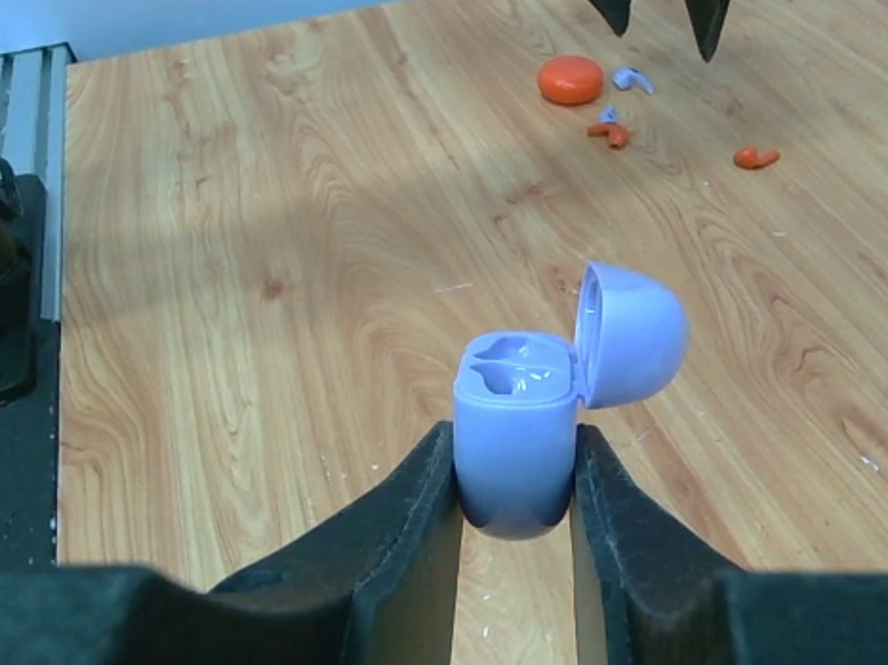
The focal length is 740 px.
Question: Before I do anything, I need to know how wide the lid is.
Answer: About 18 millimeters across.

Question: How far back from the lens is the lid?
Answer: Roughly 118 millimeters from the viewpoint.

